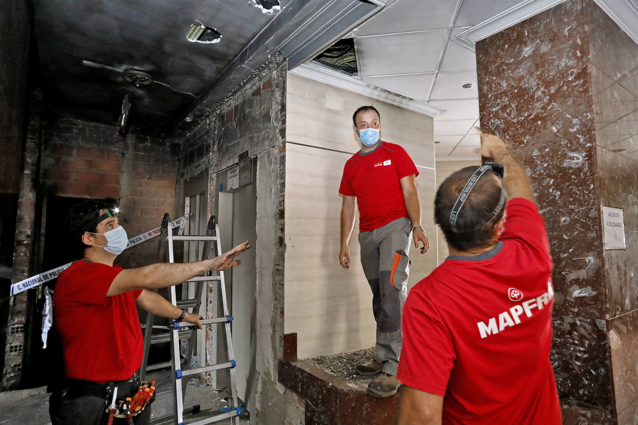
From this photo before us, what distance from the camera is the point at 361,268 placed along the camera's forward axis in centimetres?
281

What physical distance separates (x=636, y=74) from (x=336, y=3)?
6.00 feet

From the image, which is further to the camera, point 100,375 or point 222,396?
point 222,396

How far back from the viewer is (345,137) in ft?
9.05

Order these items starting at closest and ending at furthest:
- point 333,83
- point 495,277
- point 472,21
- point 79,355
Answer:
point 495,277, point 79,355, point 472,21, point 333,83

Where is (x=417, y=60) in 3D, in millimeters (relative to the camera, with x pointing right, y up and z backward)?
(690, 1071, -2473)

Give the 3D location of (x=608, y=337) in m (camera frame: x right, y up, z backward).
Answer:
(1.28, -0.55, -1.56)

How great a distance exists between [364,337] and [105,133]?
3.72 meters

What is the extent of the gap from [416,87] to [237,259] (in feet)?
6.99

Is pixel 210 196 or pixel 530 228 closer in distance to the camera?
pixel 530 228

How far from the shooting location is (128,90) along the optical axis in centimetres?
325

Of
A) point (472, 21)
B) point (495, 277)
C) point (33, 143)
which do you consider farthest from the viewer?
point (33, 143)

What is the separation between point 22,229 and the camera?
3465 mm

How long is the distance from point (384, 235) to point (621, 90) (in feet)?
4.87

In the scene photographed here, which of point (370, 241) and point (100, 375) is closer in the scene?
point (100, 375)

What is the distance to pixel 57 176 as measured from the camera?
3.81m

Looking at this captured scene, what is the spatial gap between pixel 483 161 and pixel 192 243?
126 inches

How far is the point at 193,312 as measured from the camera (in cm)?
305

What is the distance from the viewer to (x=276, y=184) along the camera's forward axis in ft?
8.27

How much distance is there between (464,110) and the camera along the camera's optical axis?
345cm

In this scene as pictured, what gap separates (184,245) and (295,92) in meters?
2.53

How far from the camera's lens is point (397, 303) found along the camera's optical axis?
6.14 feet

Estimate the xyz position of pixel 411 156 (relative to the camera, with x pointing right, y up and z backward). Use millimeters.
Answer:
(833, 503, -3164)
